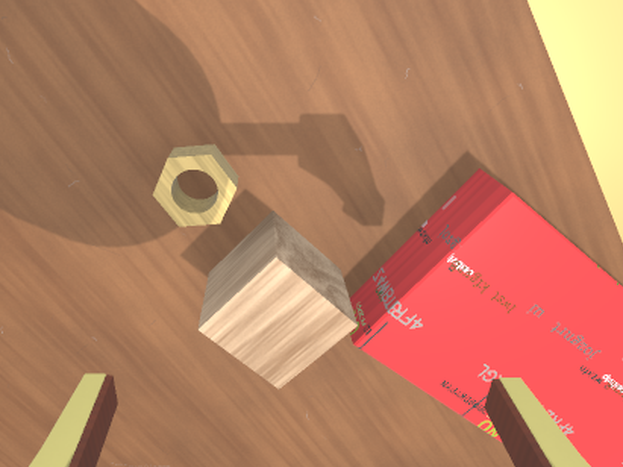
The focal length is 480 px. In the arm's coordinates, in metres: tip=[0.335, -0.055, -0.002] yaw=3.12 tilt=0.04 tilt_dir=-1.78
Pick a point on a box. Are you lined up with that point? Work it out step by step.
Box: pixel (554, 335)
Where the gripper would land: (291, 306)
Error right in the image ~ 0.096 m
Error up in the image ~ -0.020 m
Image right, in the arm's axes = (cos(yaw), sin(yaw)) = (cos(3.12), sin(3.12)) = (-1.000, 0.022)
Image up, in the arm's axes = (-sin(yaw), cos(yaw)) = (-0.022, -1.000)
Move = error right * image right + error up * image up = 0.096 * (-1.000, 0.022) + (-0.020) * (-0.022, -1.000) = (-0.096, 0.022) m
New position = tip + move = (0.335, -0.055) + (-0.096, 0.022) = (0.239, -0.033) m
Length of the move = sqrt((-0.096)**2 + 0.022**2) = 0.098 m
Lined up (within 0.02 m)? 0.098 >= 0.02, so no
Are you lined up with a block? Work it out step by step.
Block: pixel (276, 302)
Where the gripper would land: (291, 306)
Error right in the image ~ -0.005 m
Error up in the image ~ 0.002 m
Image right, in the arm's axes = (cos(yaw), sin(yaw)) = (cos(3.12), sin(3.12)) = (-1.000, 0.022)
Image up, in the arm's axes = (-sin(yaw), cos(yaw)) = (-0.022, -1.000)
Move = error right * image right + error up * image up = -0.005 * (-1.000, 0.022) + 0.002 * (-0.022, -1.000) = (0.005, -0.002) m
New position = tip + move = (0.335, -0.055) + (0.005, -0.002) = (0.340, -0.057) m
Length of the move = sqrt(0.005**2 + (-0.002)**2) = 0.005 m
Lined up (within 0.02 m)? 0.005 < 0.02, so yes
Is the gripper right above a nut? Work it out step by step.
Nut: pixel (190, 205)
Where the gripper would land: (291, 306)
Error right in the image ~ -0.036 m
Error up in the image ~ 0.023 m
Image right, in the arm's axes = (cos(yaw), sin(yaw)) = (cos(3.12), sin(3.12)) = (-1.000, 0.022)
Image up, in the arm's axes = (-sin(yaw), cos(yaw)) = (-0.022, -1.000)
Move = error right * image right + error up * image up = -0.036 * (-1.000, 0.022) + 0.023 * (-0.022, -1.000) = (0.035, -0.024) m
New position = tip + move = (0.335, -0.055) + (0.035, -0.024) = (0.370, -0.079) m
Length of the move = sqrt(0.035**2 + (-0.024)**2) = 0.042 m
Lined up (within 0.02 m)? 0.042 >= 0.02, so no
